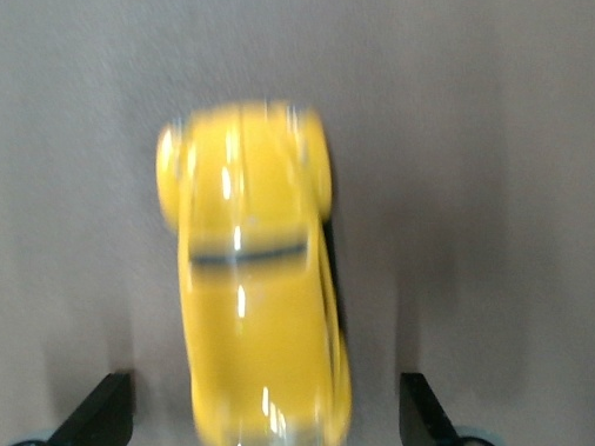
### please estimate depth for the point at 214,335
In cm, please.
About 11.8 cm.

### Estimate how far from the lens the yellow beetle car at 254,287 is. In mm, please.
About 116 mm.

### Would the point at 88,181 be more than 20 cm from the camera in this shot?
No

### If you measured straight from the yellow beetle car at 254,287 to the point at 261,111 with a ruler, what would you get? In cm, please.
Estimated: 5.5 cm.

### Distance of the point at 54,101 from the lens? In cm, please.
13.6 cm or so.

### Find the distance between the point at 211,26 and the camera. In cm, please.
I'd estimate 13.5 cm.

